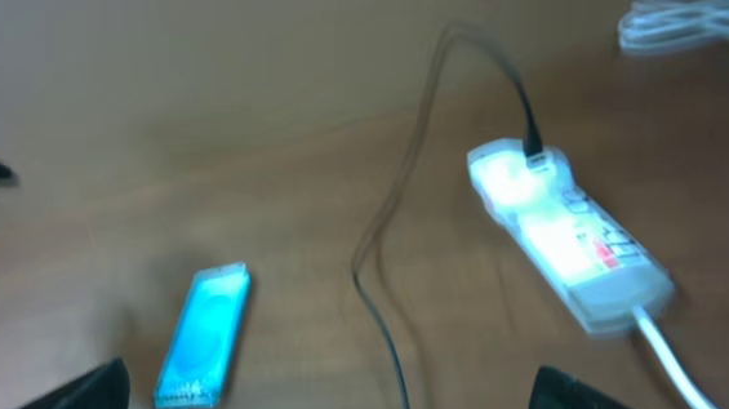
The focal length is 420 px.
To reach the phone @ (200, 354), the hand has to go left.
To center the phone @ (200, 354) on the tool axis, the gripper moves 12.3 cm to the left and 19.5 cm down.
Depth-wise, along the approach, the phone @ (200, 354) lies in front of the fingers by 23.4 cm.
